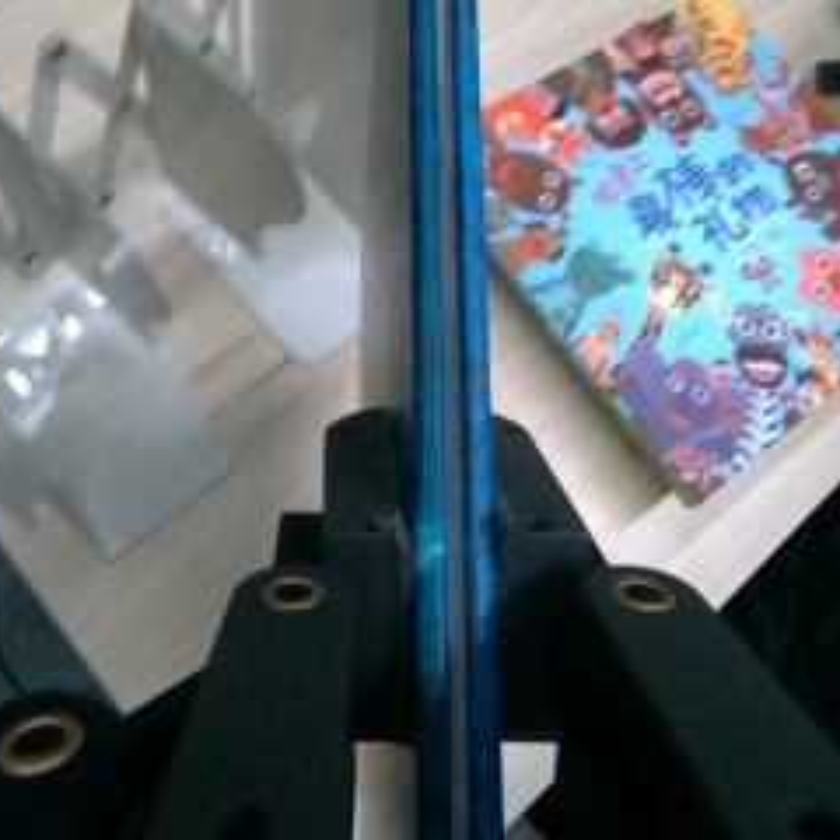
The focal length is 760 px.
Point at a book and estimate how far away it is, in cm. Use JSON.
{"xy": [722, 257], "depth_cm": 45.1}
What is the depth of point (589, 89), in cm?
47.4
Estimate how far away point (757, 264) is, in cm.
45.3
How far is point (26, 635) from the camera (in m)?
0.960
